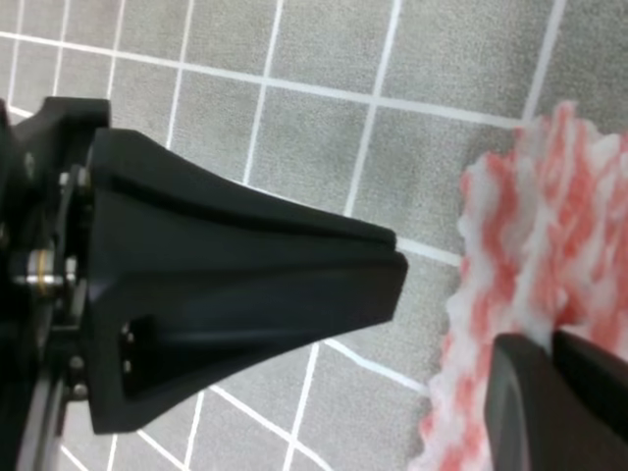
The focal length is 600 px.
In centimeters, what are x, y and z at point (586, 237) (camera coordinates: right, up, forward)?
(6.3, 0.3, 13.3)

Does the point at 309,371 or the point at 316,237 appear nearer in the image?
the point at 316,237

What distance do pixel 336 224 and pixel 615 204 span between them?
0.063 m

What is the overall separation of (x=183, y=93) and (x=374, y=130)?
9.3 cm

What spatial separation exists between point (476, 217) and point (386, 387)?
0.058 meters

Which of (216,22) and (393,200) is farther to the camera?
(216,22)

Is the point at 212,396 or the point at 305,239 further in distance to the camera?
the point at 212,396

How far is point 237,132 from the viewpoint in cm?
21.9

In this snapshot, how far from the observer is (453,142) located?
0.165 meters

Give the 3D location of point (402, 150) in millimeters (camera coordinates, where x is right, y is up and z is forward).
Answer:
(29, 30, 175)

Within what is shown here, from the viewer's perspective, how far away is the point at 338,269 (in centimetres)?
11.4

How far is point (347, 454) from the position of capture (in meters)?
0.189

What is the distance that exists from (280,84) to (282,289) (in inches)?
4.48

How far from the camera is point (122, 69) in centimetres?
26.5

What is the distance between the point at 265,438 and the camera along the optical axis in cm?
21.2

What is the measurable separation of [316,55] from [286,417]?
0.122 metres

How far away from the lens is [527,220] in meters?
0.143

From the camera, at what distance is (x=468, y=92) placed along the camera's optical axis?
0.162 m

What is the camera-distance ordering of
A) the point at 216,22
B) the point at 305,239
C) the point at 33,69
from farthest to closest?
the point at 33,69 > the point at 216,22 > the point at 305,239

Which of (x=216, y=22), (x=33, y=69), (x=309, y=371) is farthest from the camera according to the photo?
(x=33, y=69)

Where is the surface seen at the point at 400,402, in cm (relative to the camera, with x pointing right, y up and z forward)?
(2.9, -4.4, 17.7)

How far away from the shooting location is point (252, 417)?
216mm

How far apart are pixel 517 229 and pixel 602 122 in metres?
0.031
